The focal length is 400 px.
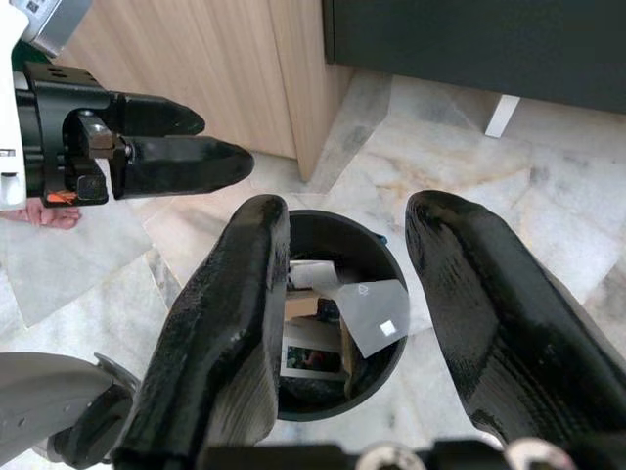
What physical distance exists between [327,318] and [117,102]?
47.8 cm

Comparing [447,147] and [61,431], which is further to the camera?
[447,147]

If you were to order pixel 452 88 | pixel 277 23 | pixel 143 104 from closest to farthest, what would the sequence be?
pixel 143 104, pixel 277 23, pixel 452 88

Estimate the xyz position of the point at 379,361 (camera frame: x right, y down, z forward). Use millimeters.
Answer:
(92, 185, 543)

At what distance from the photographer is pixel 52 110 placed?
0.508 ft

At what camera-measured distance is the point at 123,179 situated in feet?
0.532

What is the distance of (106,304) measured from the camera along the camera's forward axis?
0.782m

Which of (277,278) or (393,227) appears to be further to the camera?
(393,227)

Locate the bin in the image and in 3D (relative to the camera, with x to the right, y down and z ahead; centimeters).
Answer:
(392, 270), at (11.4, 6.2, 56.1)

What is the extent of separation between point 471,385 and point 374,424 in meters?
0.663

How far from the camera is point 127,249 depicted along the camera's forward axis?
0.819 m

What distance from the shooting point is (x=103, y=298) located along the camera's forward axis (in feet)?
2.584

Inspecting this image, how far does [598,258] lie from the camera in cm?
77.6

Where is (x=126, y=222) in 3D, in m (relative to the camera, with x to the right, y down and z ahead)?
(-0.393, -0.008, 0.840)

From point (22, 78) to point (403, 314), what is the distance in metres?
0.449

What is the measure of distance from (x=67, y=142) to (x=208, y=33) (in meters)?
0.547

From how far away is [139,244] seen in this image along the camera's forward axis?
82.0 cm

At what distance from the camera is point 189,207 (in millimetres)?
817
